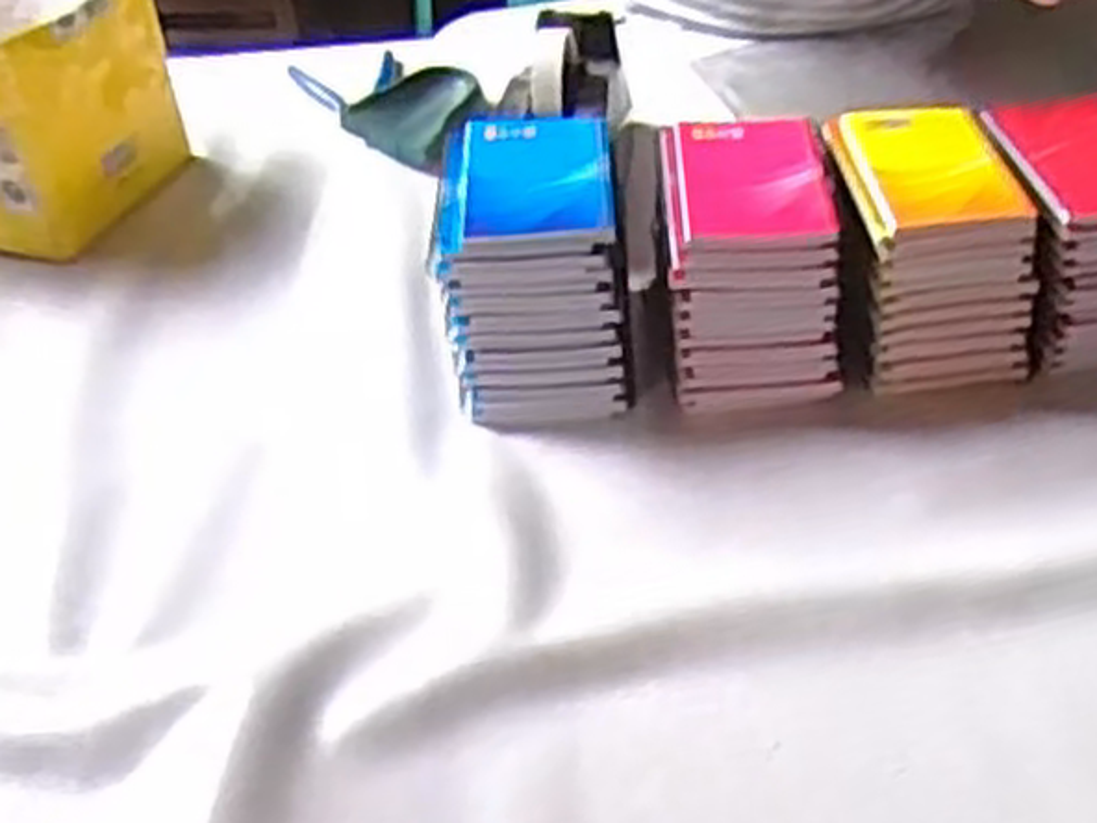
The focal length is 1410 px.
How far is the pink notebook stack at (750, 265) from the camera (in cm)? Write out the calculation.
Opposite edges: (744, 119), (766, 408)
Real size: about 17.0 cm
Size in pixels = sqrt((766 - 744)^2 + (408 - 119)^2) = 290 px
Depth = focal length * real size / size in pixels = 1410 * 17.0 / 290 = 82.7 cm
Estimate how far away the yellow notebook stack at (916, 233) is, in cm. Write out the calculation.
Opposite edges: (925, 106), (925, 391)
Real size: about 17.0 cm
Size in pixels = 391 - 106 = 285 px
Depth = focal length * real size / size in pixels = 1410 * 17.0 / 285 = 84.1 cm
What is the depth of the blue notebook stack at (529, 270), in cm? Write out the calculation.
Opposite edges: (508, 118), (539, 425)
Real size: about 17.8 cm
Size in pixels = sqrt((539 - 508)^2 + (425 - 118)^2) = 309 px
Depth = focal length * real size / size in pixels = 1410 * 17.8 / 309 = 81.2 cm
